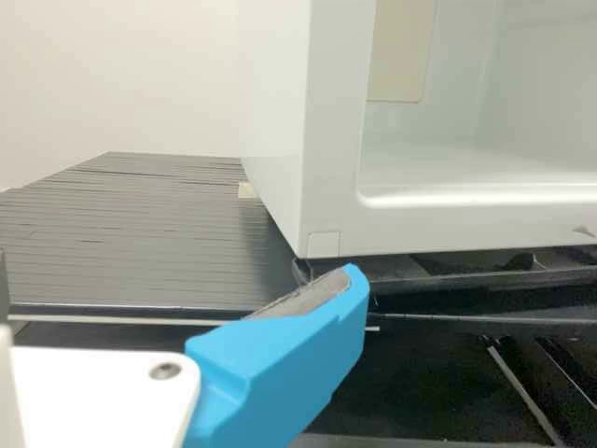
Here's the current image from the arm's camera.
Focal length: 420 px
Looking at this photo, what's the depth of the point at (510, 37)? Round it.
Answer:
~49 centimetres
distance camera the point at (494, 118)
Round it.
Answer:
~52 centimetres
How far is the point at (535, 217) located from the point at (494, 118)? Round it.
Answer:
~29 centimetres
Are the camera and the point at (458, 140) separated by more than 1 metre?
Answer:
no
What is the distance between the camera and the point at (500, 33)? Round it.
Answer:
~51 centimetres
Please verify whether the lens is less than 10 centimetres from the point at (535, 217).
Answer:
no
